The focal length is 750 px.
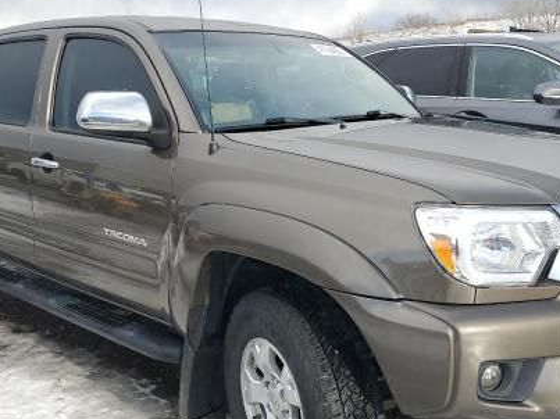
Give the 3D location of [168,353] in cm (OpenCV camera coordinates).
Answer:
(-47, 60, 314)

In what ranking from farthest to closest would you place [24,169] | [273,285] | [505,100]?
1. [505,100]
2. [24,169]
3. [273,285]

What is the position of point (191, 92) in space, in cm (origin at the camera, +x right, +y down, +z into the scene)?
(-37, -49, 313)

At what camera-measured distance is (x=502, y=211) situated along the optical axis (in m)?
2.22

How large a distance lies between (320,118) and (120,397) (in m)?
1.72

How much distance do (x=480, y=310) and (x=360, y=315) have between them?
1.16 feet

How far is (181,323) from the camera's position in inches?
118

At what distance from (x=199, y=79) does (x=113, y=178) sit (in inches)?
22.3

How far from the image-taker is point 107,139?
3.34 m

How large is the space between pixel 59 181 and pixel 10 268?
1.74 m

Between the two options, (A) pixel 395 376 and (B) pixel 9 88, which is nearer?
(A) pixel 395 376

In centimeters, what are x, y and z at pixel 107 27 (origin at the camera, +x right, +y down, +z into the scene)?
(-82, -87, 359)

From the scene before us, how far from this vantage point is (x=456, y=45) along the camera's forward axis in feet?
20.2

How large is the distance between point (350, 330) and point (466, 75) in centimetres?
403

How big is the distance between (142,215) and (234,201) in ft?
1.99

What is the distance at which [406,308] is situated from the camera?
221 centimetres

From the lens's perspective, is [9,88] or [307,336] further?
[9,88]

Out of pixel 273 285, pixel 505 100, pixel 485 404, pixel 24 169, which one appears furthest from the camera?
pixel 505 100

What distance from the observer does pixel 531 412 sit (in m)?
2.21

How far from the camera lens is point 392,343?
2228 millimetres

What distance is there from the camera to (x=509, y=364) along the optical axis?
2218 mm

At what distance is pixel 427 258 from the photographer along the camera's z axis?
2184mm

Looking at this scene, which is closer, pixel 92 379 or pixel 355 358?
pixel 355 358
